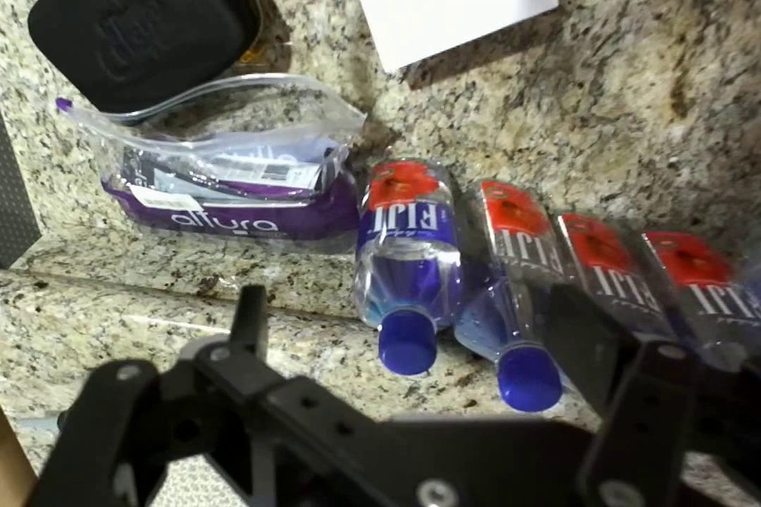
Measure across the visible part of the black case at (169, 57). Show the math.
Physical size: about 13.0 cm
Edge pixels: (45, 57), (241, 57)
Size in pixels = 241 - 45 = 196 px
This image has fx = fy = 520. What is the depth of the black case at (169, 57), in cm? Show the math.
Distance = focal length * physical size / size in pixels = 520 * 13.0 / 196 = 34.5 cm
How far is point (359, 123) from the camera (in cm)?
38.1
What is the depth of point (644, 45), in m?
0.327
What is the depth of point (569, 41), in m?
0.333
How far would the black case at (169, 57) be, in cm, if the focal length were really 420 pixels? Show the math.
Distance = focal length * physical size / size in pixels = 420 * 13.0 / 196 = 27.9 cm
